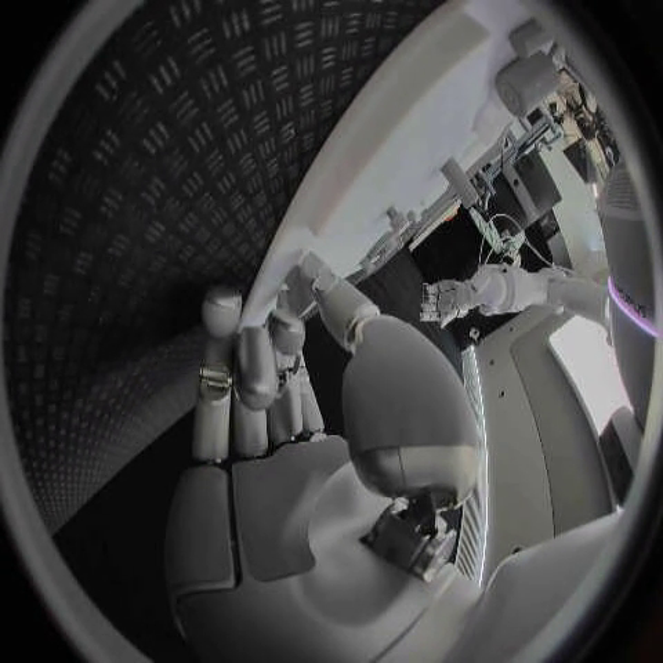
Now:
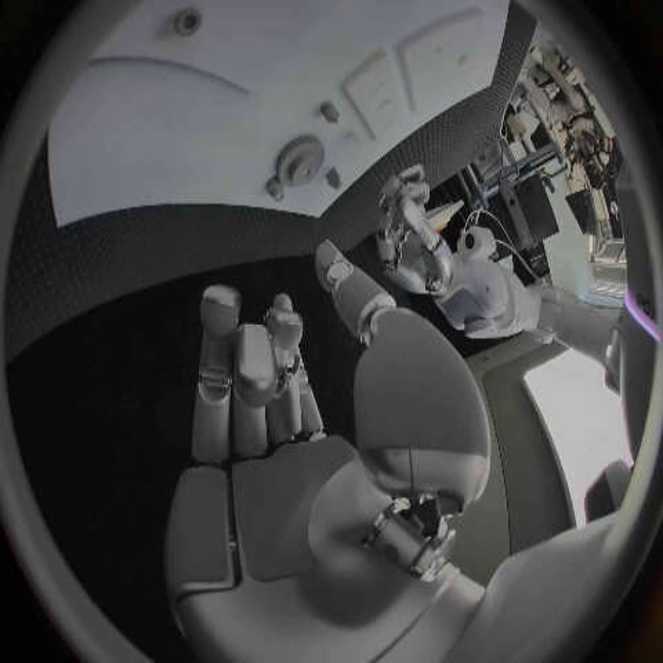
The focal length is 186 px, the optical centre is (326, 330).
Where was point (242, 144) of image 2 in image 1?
[361, 249]
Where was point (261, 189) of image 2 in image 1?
[356, 265]
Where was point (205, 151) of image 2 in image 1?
[343, 262]
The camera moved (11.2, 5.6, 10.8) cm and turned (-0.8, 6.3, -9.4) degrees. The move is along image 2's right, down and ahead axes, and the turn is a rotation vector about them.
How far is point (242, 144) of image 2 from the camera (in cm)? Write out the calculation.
Same point in image 1: (361, 249)
Lens distortion: too large to triangulate
Depth ≈ 12.8 cm
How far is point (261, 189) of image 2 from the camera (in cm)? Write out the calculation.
Same point in image 1: (356, 265)
Lens distortion: too large to triangulate
Depth ≈ 20.0 cm
